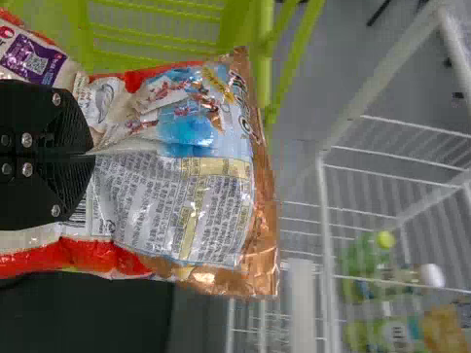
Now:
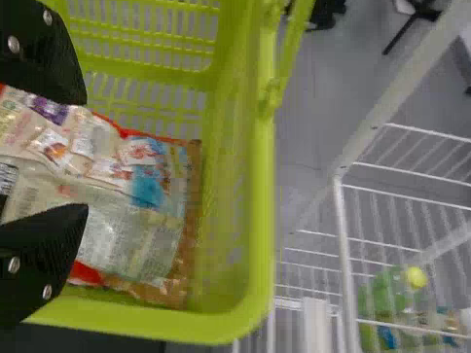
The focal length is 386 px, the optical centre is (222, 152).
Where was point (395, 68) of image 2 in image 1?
[378, 40]
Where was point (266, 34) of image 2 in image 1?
[263, 60]
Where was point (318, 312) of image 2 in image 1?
[304, 271]
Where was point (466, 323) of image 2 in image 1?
[425, 275]
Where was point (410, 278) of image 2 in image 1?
[380, 241]
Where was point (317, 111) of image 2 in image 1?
[303, 84]
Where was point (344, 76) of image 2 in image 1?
[330, 49]
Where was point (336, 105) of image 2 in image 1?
[321, 78]
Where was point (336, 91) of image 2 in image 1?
[321, 64]
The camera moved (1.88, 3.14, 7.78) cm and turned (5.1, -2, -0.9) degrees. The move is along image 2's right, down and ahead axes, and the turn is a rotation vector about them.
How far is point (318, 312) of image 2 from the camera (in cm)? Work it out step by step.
In image 1: (304, 271)
Lens distortion: small
Corrected for the turn = (304, 271) rotated by (-5.1, 2, 0.9) degrees = (319, 312)
Shift in x = 319 − 318 = 1 px, too small to triangulate
Depth ≈ 68.6 cm
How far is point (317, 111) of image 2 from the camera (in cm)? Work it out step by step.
In image 1: (303, 84)
Lens distortion: small
Corrected for the turn = (303, 84) rotated by (-5.1, 2, 0.9) degrees = (317, 120)
Shift in y = 120 − 111 = 9 px, too small to triangulate
Depth ≈ 161.3 cm
